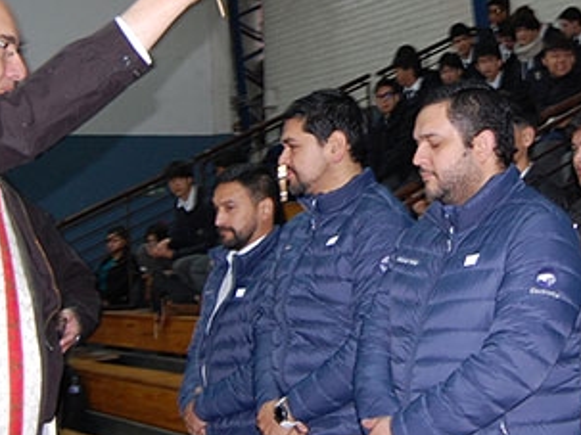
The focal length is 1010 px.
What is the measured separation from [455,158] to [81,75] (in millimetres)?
1290

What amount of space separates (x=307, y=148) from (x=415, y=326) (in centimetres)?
87

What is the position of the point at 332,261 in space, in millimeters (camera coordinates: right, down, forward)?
(135, 135, 3184)

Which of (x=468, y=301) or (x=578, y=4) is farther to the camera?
(x=578, y=4)

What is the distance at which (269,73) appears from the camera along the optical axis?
15.0m

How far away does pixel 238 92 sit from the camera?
1521 cm

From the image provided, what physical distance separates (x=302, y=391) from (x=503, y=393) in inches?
32.2

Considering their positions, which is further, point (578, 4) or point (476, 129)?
point (578, 4)

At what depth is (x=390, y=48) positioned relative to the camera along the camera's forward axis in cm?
1278

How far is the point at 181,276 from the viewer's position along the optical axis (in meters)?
7.74

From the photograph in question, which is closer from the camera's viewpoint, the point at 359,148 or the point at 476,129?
the point at 476,129

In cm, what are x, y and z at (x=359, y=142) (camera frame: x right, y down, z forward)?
(24, -25, 341)

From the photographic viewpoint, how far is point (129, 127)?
14452 mm

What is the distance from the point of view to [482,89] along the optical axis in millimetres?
2797

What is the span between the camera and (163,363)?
289 inches

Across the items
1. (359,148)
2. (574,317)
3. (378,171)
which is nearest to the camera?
(574,317)

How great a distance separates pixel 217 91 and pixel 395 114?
6.03 metres

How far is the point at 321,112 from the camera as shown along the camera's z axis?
3401 millimetres

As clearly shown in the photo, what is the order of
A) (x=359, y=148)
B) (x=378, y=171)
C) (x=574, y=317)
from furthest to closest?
1. (x=378, y=171)
2. (x=359, y=148)
3. (x=574, y=317)

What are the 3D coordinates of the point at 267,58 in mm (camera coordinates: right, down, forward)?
(-334, -2381, 15064)

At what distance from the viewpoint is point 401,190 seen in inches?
260

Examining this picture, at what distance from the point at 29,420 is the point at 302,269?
1.41 m

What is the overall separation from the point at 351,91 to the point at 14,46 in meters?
11.0
